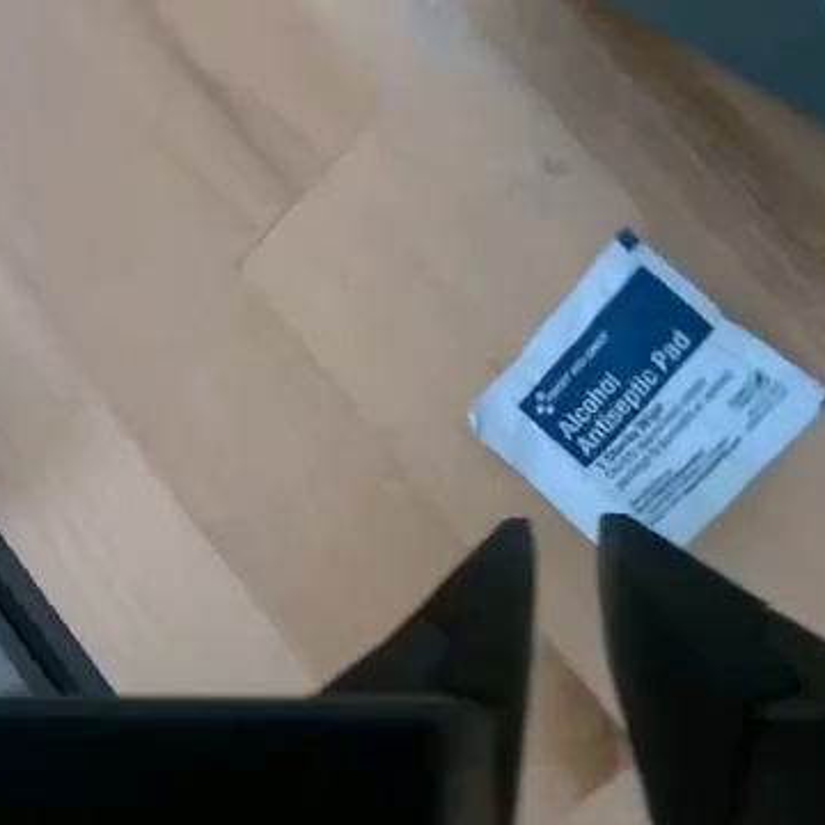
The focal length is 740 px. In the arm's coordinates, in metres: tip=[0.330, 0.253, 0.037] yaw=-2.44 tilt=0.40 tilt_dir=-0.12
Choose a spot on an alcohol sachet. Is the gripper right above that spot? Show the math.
Alcohol sachet: pixel (649, 393)
Spot straight below the gripper: (591, 505)
Offset right in the image ≈ 0.010 m
Offset up in the image ≈ 0.021 m
Image right, in the arm's axes = (cos(yaw), sin(yaw)) = (cos(-2.44), sin(-2.44)) = (-0.764, -0.645)
Image up, in the arm's axes = (-sin(yaw), cos(yaw)) = (0.645, -0.764)
Move = offset right × image right + offset up × image up = 0.010 × (-0.764, -0.645) + 0.021 × (0.645, -0.764) = (0.006, -0.022) m
New position = tip + move = (0.330, 0.253) + (0.006, -0.022) = (0.336, 0.231) m
Length of the move = √(0.006² + (-0.022)²) = 0.023 m
Lined up (within 0.02 m)? 0.023 ≥ 0.02, so no
